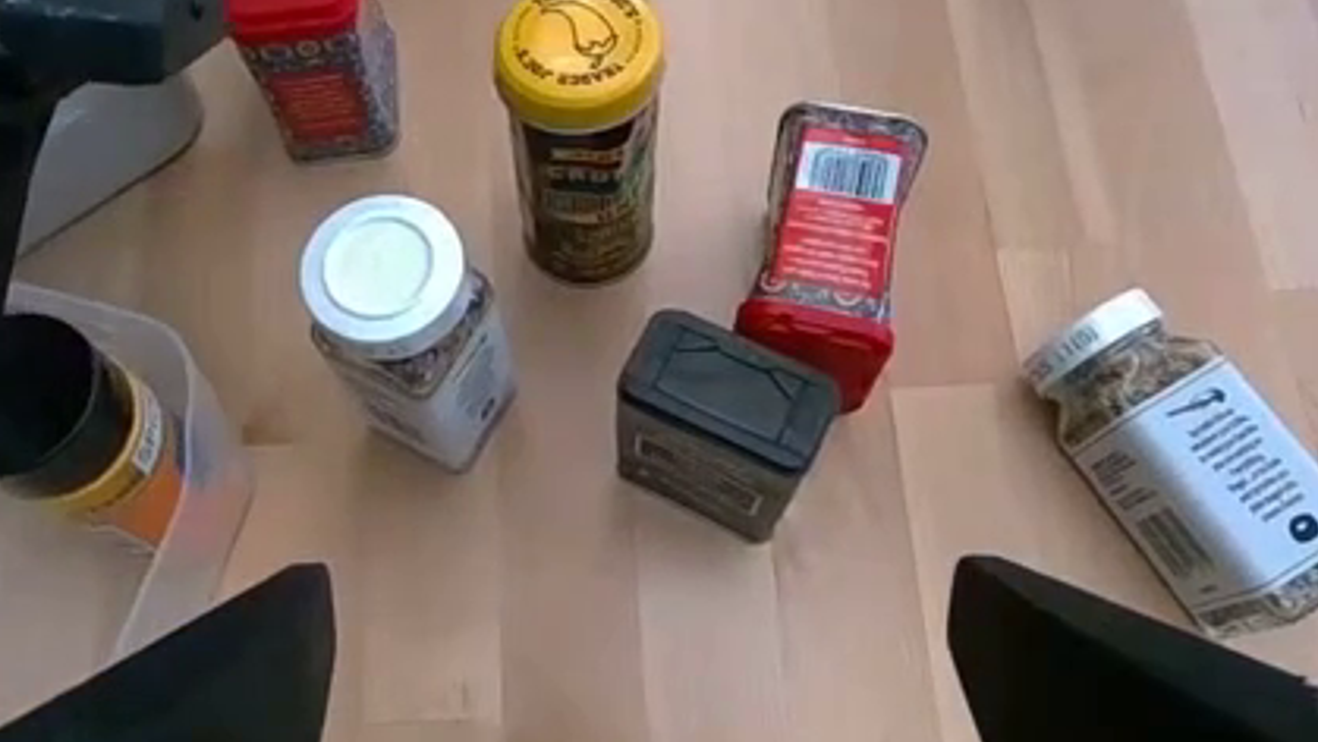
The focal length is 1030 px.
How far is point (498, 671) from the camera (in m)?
0.342
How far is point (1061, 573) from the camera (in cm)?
33.9
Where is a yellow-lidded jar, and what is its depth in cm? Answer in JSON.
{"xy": [577, 124], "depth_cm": 29.3}
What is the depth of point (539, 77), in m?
0.290
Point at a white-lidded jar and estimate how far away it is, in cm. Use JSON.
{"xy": [394, 328], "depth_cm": 26.9}
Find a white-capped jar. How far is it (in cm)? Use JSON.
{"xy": [1196, 454], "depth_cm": 30.6}
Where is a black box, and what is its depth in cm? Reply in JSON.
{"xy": [718, 419], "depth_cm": 28.1}
